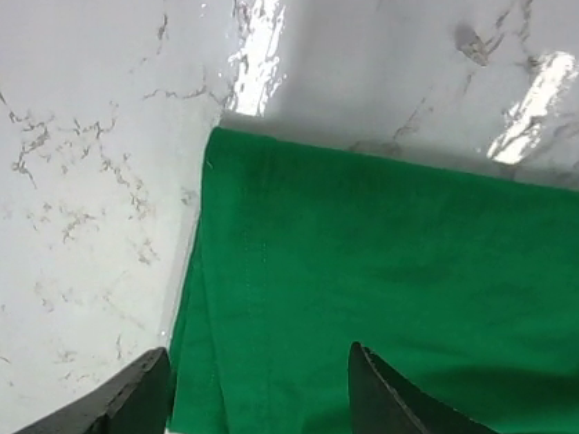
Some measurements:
- Should the end effector go left or right so it's aligned with the green cloth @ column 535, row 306?
- Right
- would 0.7 in of forward travel leave the gripper short of the green cloth
(Y/N)
- Y
